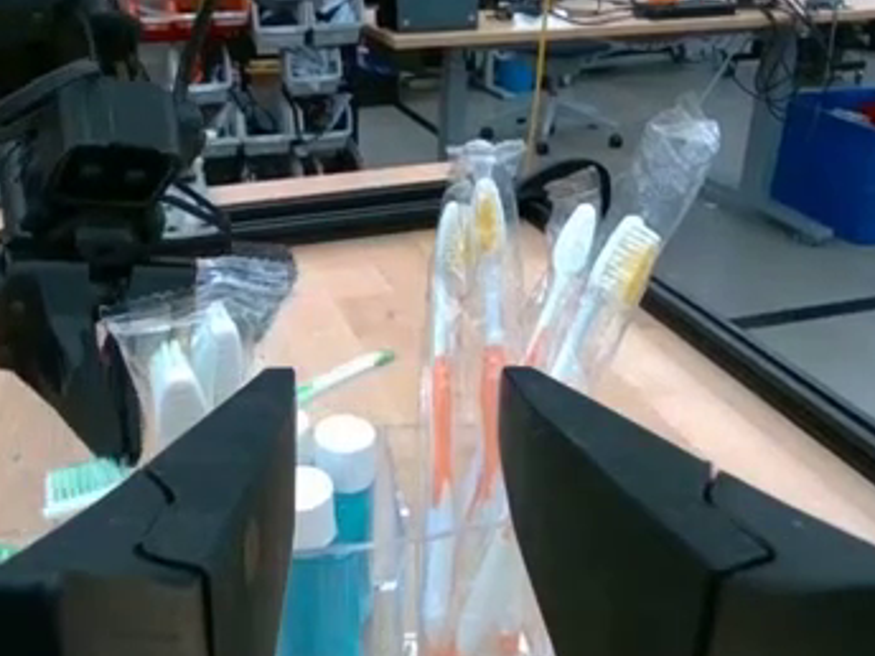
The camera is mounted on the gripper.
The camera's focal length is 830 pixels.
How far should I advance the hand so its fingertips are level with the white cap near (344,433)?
about 169 millimeters
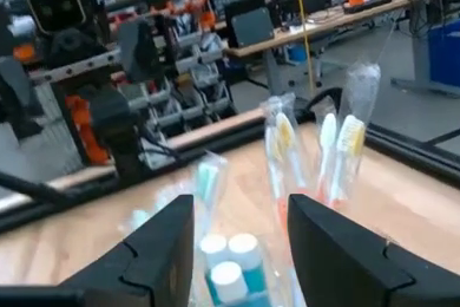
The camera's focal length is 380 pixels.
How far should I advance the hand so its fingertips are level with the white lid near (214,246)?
about 170 millimeters
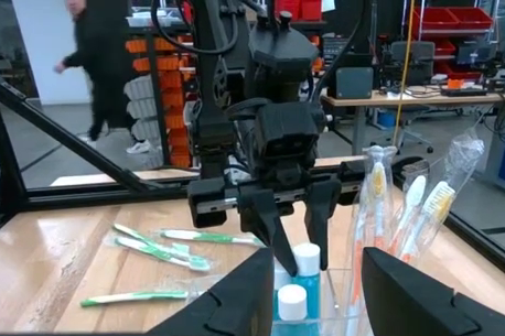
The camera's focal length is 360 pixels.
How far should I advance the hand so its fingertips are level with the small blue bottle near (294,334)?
about 133 millimeters
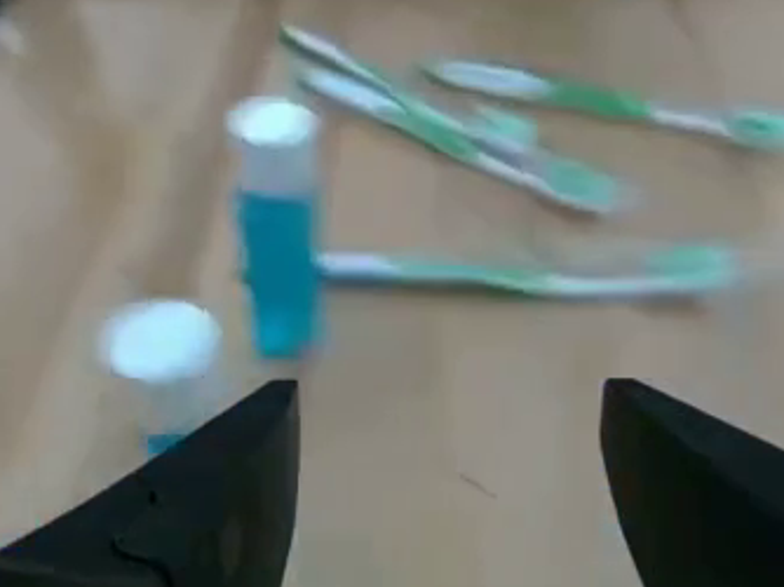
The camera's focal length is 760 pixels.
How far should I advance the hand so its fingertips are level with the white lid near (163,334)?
about 51 millimeters
